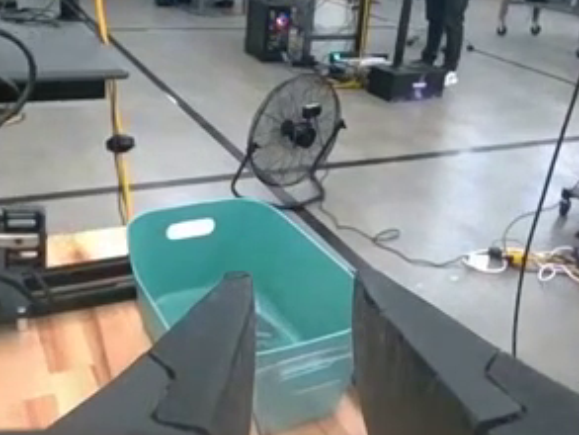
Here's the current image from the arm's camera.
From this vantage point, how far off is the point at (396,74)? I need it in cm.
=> about 459.4 centimetres
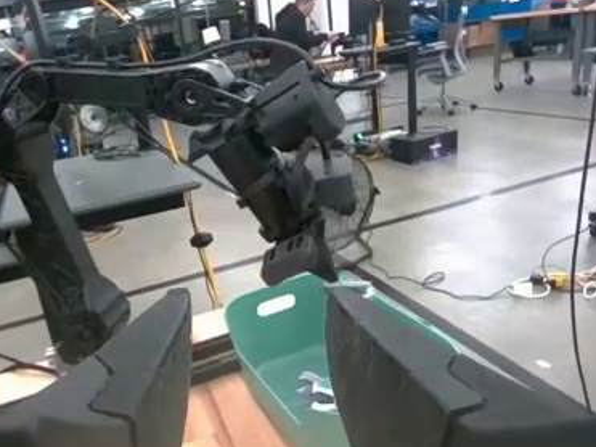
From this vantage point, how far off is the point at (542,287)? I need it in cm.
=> about 259.2 centimetres
